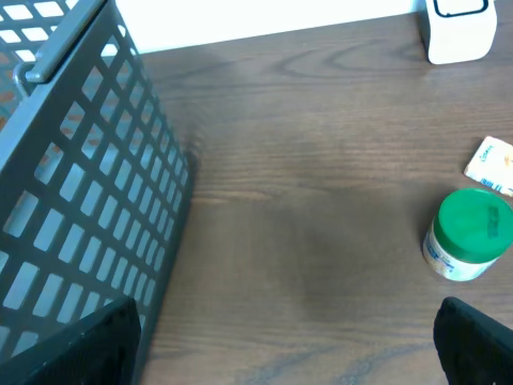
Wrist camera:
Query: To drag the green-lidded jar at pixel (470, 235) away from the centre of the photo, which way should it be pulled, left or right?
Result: right
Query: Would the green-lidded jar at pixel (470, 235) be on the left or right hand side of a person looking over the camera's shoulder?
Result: right
